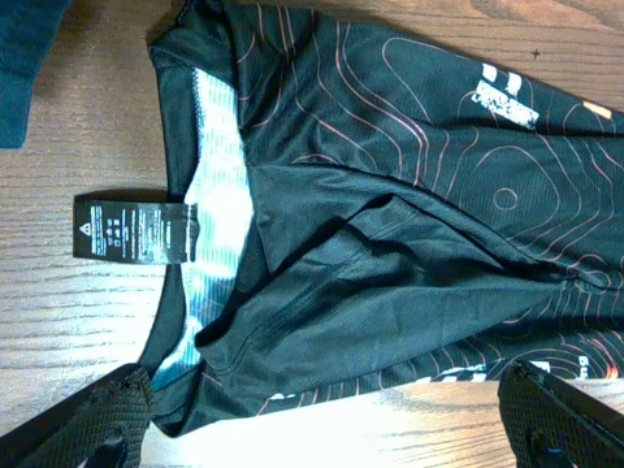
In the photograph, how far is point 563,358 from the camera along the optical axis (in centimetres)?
30.1

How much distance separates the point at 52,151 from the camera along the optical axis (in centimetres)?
19.5

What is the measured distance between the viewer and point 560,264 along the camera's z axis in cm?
27.3

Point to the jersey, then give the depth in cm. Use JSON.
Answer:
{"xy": [428, 247], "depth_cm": 24.5}

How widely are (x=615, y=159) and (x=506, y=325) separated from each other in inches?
5.13

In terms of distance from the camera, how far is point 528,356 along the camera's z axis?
0.289 meters

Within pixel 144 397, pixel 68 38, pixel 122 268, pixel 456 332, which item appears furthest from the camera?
pixel 456 332

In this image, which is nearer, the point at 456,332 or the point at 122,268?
the point at 122,268

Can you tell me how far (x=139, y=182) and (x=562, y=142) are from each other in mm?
242

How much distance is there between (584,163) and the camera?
25.9 cm

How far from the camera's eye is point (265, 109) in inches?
7.82

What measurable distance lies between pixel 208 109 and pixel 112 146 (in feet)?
0.157

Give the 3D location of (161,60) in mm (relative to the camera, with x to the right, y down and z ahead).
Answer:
(-69, -80, 196)

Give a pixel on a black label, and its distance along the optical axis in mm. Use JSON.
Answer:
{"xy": [131, 230], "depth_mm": 202}

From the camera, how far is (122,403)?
0.278ft

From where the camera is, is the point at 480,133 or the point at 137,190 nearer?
the point at 137,190

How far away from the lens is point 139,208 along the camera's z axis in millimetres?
201

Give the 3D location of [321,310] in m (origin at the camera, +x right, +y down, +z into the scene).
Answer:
(0.005, 0.040, 0.225)
